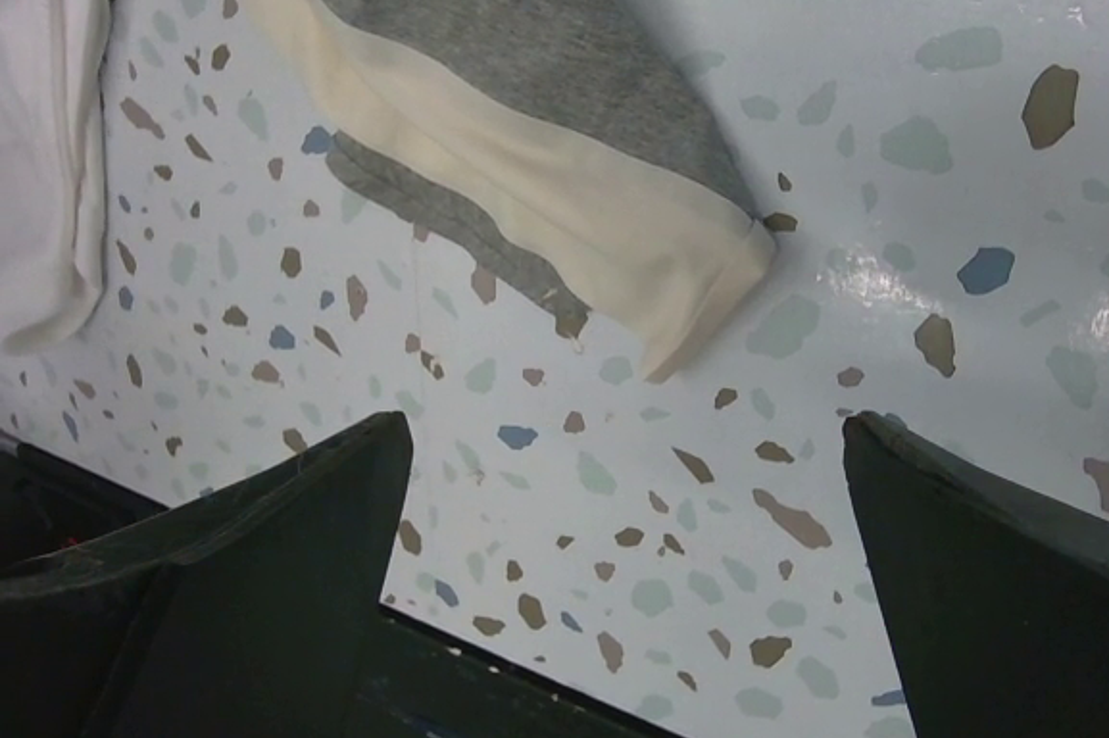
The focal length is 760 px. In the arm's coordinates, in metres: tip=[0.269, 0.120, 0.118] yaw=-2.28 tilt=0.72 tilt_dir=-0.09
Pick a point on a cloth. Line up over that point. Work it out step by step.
Cloth: pixel (496, 77)
Going straight down, the gripper lands at: (778, 294)
Offset right in the picture ≈ -0.080 m
Offset up in the picture ≈ 0.066 m
Picture right, in the arm's axes = (cos(yaw), sin(yaw)) = (cos(-2.28), sin(-2.28)) = (-0.651, -0.759)
Picture up, in the arm's axes = (-sin(yaw), cos(yaw)) = (0.759, -0.651)
Move = offset right · picture right + offset up · picture up = -0.080 · (-0.651, -0.759) + 0.066 · (0.759, -0.651) = (0.102, 0.018) m
New position = tip + move = (0.269, 0.120) + (0.102, 0.018) = (0.371, 0.138) m
Distance to move = √(0.102² + 0.018²) = 0.104 m
Already lined up (within 0.02 m)? 0.104 ≥ 0.02, so no
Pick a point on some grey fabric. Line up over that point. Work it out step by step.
Grey fabric: pixel (373, 175)
Going straight down, the gripper lands at: (778, 294)
Offset right in the picture ≈ -0.151 m
Offset up in the picture ≈ 0.031 m
Picture right, in the arm's axes = (cos(yaw), sin(yaw)) = (cos(-2.28), sin(-2.28)) = (-0.651, -0.759)
Picture up, in the arm's axes = (-sin(yaw), cos(yaw)) = (0.759, -0.651)
Move = offset right · picture right + offset up · picture up = -0.151 · (-0.651, -0.759) + 0.031 · (0.759, -0.651) = (0.122, 0.094) m
New position = tip + move = (0.269, 0.120) + (0.122, 0.094) = (0.391, 0.214) m
Distance to move = √(0.122² + 0.094²) = 0.154 m
Already lined up (within 0.02 m)? 0.154 ≥ 0.02, so no
